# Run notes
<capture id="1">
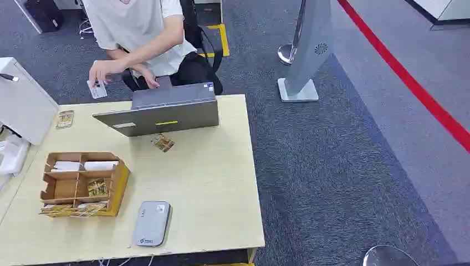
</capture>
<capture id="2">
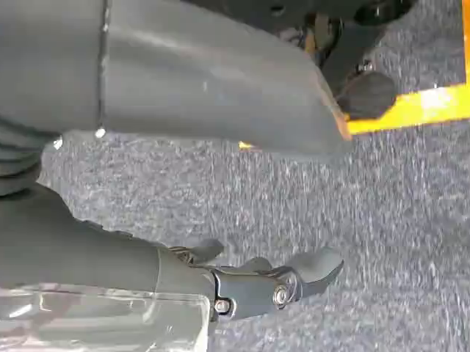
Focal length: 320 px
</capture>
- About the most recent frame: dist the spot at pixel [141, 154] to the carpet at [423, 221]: 650 mm
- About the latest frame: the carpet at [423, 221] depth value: 517 mm
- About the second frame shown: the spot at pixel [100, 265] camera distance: 188 mm
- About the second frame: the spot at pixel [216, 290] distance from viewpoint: 238 mm
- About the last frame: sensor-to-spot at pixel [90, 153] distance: 919 mm
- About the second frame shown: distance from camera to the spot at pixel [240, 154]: 686 mm
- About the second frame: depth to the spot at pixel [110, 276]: 192 mm
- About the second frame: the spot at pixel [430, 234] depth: 512 mm
